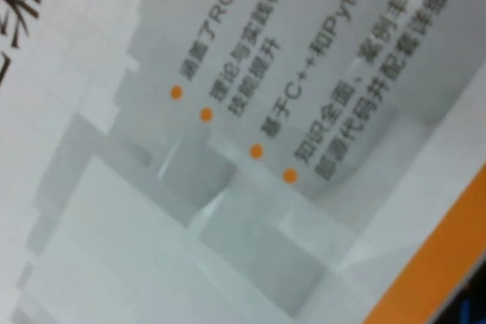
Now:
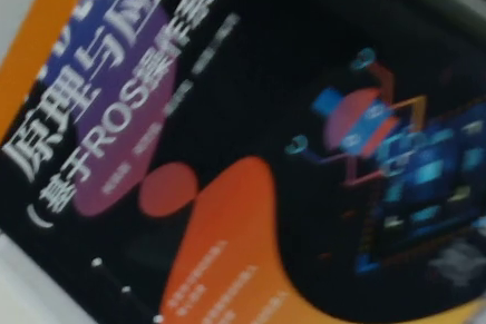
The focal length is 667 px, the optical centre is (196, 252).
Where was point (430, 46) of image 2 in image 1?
out of view
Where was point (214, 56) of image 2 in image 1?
out of view
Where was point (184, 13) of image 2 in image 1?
out of view
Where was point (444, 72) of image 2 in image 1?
out of view
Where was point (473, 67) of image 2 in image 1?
out of view
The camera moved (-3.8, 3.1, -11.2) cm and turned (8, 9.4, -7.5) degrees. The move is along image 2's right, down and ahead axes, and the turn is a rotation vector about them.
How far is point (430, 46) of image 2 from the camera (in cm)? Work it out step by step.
Match in image 1: out of view, so can't triangulate
Depth by eye ≈ 25.1 cm
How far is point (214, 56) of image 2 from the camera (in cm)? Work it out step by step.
Match in image 1: out of view, so can't triangulate
Depth by eye ≈ 27.9 cm
